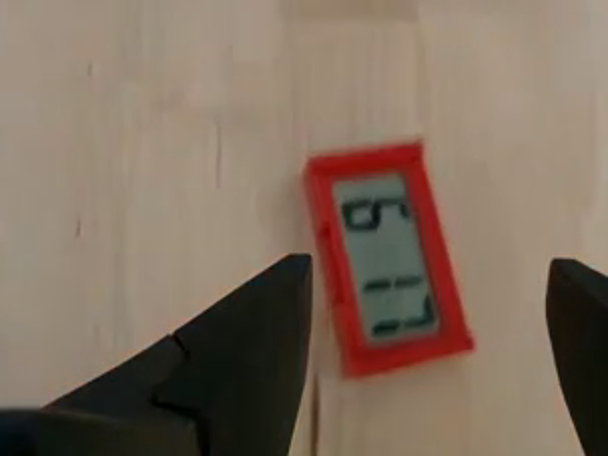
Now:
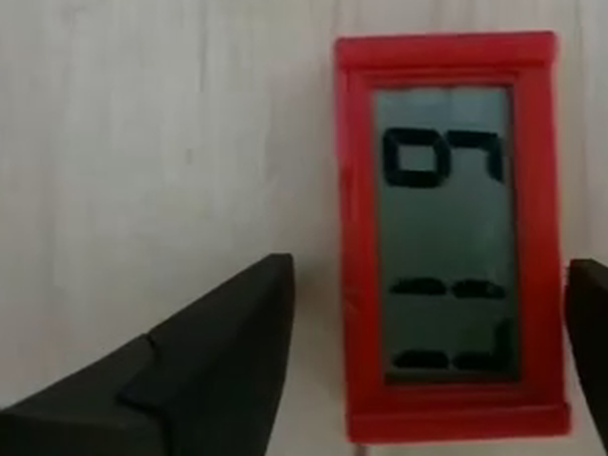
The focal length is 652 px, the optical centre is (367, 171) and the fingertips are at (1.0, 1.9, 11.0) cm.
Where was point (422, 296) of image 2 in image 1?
[380, 289]
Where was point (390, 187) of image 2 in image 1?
[349, 233]
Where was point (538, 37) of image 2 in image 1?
[414, 145]
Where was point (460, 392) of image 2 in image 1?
[408, 340]
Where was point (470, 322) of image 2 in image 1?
[409, 300]
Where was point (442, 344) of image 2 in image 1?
[396, 315]
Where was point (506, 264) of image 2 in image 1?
[420, 265]
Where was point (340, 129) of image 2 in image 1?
[317, 204]
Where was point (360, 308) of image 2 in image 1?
[346, 304]
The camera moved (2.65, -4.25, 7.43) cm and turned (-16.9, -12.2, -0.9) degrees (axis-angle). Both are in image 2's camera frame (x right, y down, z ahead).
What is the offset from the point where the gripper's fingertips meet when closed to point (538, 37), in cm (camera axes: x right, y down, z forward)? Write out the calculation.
Match in image 1: (414, 145)
Lens distortion: small
Corrected for the turn = (414, 145) rotated by (16.9, 12.2, 0.9) degrees = (568, -60)
Parallax in y = -60 − 37 = -97 px
Pixels from centre = -60 − 171 = -231 px
Depth = (focal length × move down − pixels from centre × move ahead) / parallax = (652 × (-4.25) − (-231) × 7.43) / (-97) = (-2771 − (-1716.33)) / (-97) = -1054.67 / (-97) = 10.9 cm
Right of the camera = (x − centre x) × depth / focal length = (538 − 367) × 10.9 / 652 = 2.9 cm
Down from the camera = (y − centre y) × depth / focal length = (37 − 171) × 10.9 / 652 = -2.2 cm
From the fingertips = (right, down, depth) − fingertips = (2.9, -2.2, 10.9) − (1.0, 1.9, 11.0) = (1.9, -4.1, -0.1) cm
Would closing now pinch that exact spot? no
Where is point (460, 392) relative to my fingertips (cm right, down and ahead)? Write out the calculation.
Match in image 1: (408, 340)
Lens distortion: small
Corrected for the turn = (408, 340) rotated by (16.9, 12.2, 0.9) degrees = (548, 148)
Parallax in y = 148 − 392 = -244 px
Pixels from centre = 148 − 171 = -23 px
Depth = (focal length × move down − pixels from centre × move ahead) / parallax = (652 × (-4.25) − (-23) × 7.43) / (-244) = (-2771 − (-170.89)) / (-244) = -2600.11 / (-244) = 10.7 cm
Right of the camera = (x − centre x) × depth / focal length = (460 − 367) × 10.7 / 652 = 1.5 cm
Down from the camera = (y − centre y) × depth / focal length = (392 − 171) × 10.7 / 652 = 3.6 cm
From the fingertips = (right, down, depth) − fingertips = (1.5, 3.6, 10.7) − (1.0, 1.9, 11.0) = (0.5, 1.7, -0.3) cm
Would closing now pinch that exact spot? maybe
